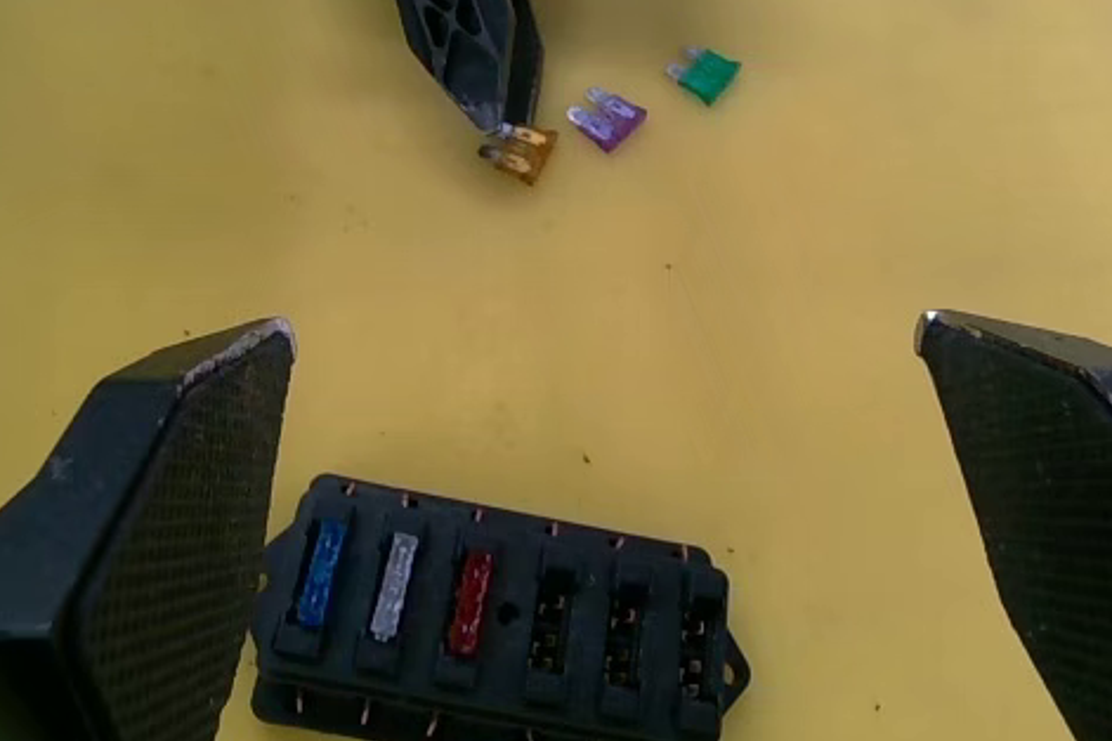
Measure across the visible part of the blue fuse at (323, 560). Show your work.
Real span ≈ 2.0 cm
Edge pixels: (307, 625), (333, 522)
Apparent span = √((333 − 307)² + (625 − 522)²) = 106 px
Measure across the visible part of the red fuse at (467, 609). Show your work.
Real span ≈ 2.1 cm
Edge pixels: (459, 657), (479, 551)
Apparent span = √((479 − 459)² + (657 − 551)²) = 108 px
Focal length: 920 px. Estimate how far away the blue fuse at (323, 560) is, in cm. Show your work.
Depth = focal length × real span / apparent span = 920 × 2.0 / 106 = 17.4 cm
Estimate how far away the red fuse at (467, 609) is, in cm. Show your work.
Depth = focal length × real span / apparent span = 920 × 2.1 / 108 = 17.9 cm
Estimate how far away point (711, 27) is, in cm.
29.9
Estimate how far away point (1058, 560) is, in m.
0.078
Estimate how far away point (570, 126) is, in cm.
27.2
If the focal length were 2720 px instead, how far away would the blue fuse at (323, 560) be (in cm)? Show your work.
Depth = focal length × real span / apparent span = 2720 × 2.0 / 106 = 51.3 cm
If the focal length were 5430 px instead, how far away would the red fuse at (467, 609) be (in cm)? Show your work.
Depth = focal length × real span / apparent span = 5430 × 2.1 / 108 = 105.6 cm
